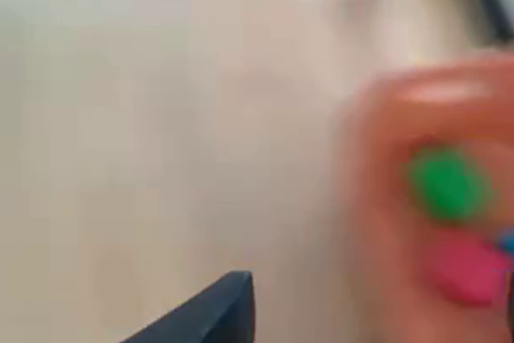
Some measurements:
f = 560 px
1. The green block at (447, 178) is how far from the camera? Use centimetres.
29.1 centimetres from the camera.
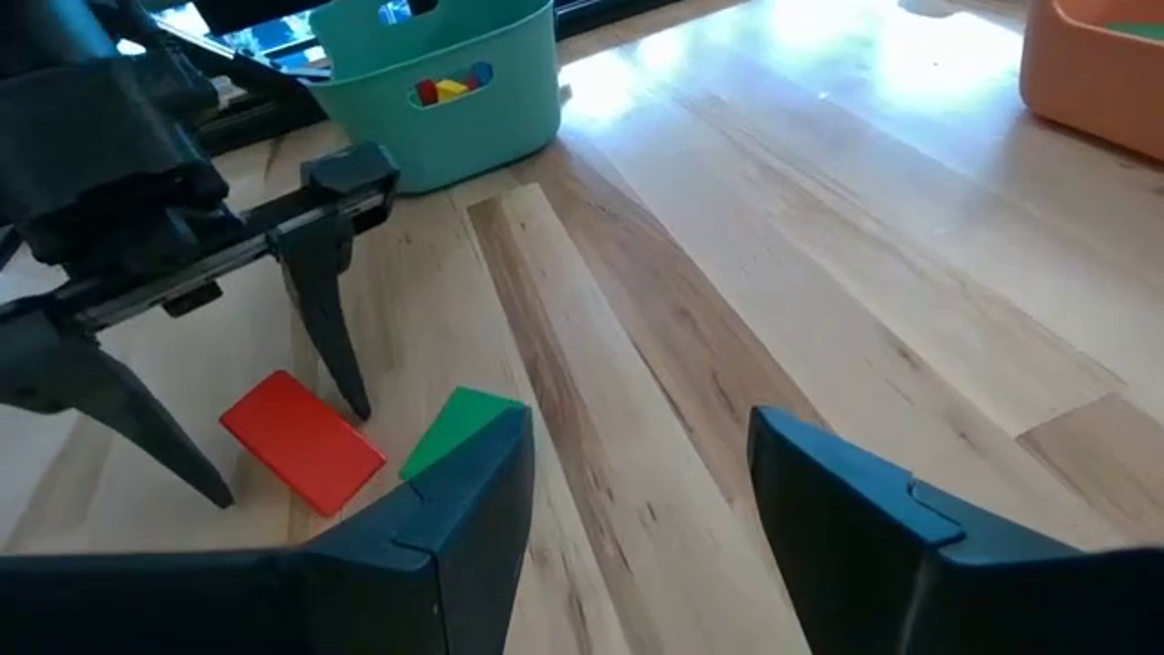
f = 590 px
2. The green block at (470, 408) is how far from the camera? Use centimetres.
23.0 centimetres from the camera.
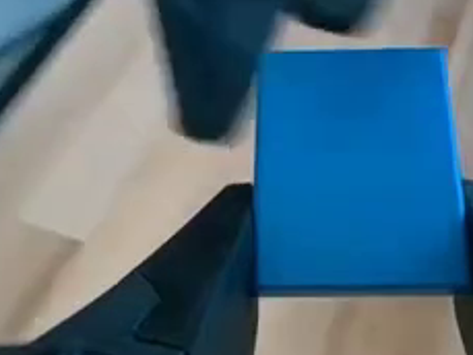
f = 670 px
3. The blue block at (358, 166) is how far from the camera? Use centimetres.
10.0 centimetres from the camera.
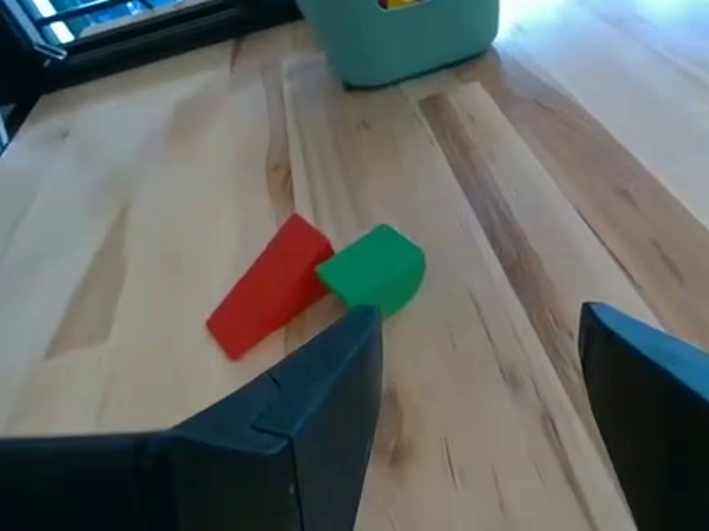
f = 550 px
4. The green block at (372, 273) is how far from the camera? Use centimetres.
22.5 centimetres from the camera.
